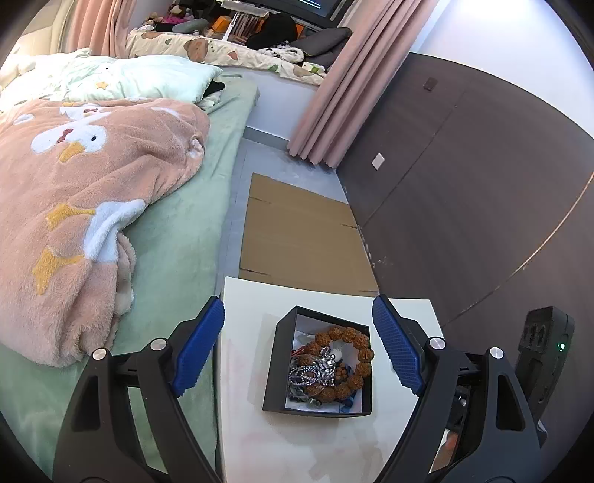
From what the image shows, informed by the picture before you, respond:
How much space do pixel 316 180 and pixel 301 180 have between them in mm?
144

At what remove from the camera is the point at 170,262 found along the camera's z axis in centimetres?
26.9

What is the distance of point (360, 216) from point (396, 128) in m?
0.610

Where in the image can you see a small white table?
(244,427)

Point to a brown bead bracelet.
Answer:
(356, 352)

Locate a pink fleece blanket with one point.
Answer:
(92,193)

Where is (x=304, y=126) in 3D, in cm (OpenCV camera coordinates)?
(4.9, -75.1, 140.5)

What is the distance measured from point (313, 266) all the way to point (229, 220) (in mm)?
422

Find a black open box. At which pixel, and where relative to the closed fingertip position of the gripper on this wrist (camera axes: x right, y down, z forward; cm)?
(276, 365), offset (-2.2, 10.0, 8.5)

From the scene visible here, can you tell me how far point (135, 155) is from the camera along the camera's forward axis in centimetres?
28.0

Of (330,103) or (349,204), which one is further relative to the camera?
(349,204)

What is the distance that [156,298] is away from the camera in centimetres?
22.8

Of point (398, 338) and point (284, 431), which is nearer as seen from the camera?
point (398, 338)

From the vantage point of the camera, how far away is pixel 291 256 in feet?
3.290

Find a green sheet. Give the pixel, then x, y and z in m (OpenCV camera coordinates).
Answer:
(178, 230), at (-0.177, -0.012, 0.308)

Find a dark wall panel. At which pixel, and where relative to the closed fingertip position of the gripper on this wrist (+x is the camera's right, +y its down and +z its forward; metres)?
[463,193], offset (0.676, -0.218, 0.603)

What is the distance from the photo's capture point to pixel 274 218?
1115 millimetres

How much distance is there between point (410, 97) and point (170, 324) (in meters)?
1.561

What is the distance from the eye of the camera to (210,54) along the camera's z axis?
3.453 feet

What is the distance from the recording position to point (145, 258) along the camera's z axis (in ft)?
0.825

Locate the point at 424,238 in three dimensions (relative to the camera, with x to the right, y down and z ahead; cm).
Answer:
(56.2, -0.1, 89.9)

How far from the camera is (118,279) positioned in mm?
195

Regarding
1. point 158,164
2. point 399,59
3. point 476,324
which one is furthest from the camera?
point 399,59
